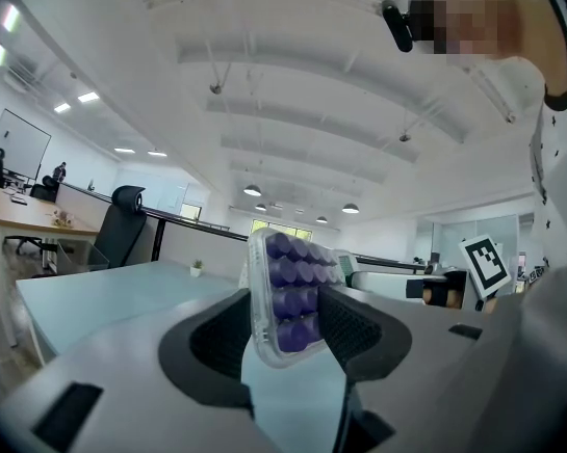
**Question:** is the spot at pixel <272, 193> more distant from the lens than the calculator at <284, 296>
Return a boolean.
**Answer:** True

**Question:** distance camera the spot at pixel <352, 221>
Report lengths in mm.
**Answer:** 6182 mm.

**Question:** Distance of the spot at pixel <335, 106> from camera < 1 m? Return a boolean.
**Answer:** False

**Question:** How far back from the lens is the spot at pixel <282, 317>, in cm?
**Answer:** 9.1 cm.

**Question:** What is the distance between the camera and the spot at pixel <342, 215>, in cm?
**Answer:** 635.5 cm.

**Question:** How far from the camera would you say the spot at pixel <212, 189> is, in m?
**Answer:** 5.030 m.

